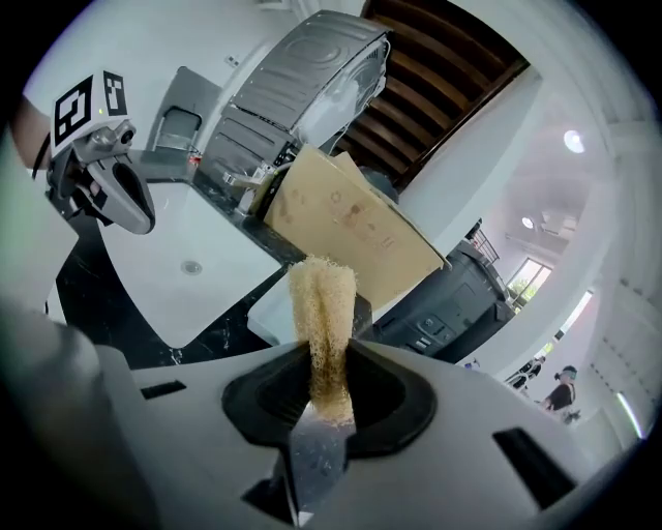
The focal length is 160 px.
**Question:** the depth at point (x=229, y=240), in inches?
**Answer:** roughly 14.8 inches

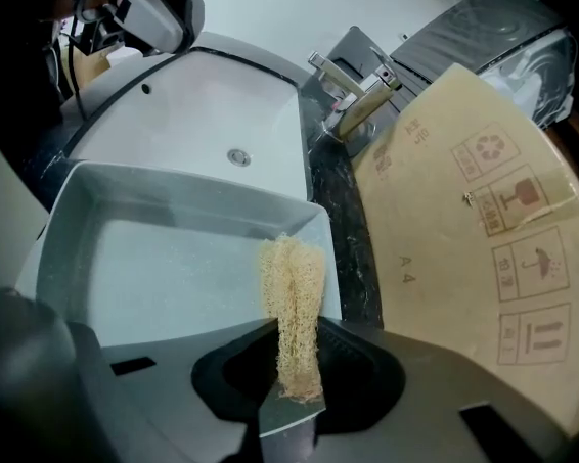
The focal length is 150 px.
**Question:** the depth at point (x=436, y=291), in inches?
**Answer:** roughly 4.8 inches

